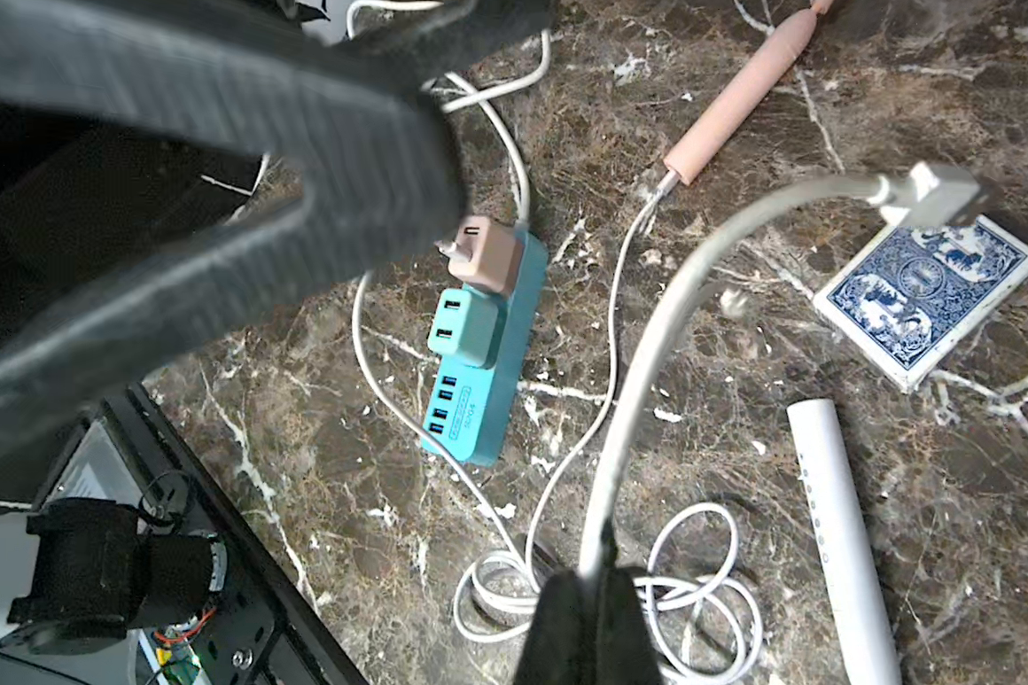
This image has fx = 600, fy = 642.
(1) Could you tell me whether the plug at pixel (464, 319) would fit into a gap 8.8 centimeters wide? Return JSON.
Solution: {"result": true}
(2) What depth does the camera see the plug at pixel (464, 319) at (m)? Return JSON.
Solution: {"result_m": 0.378}
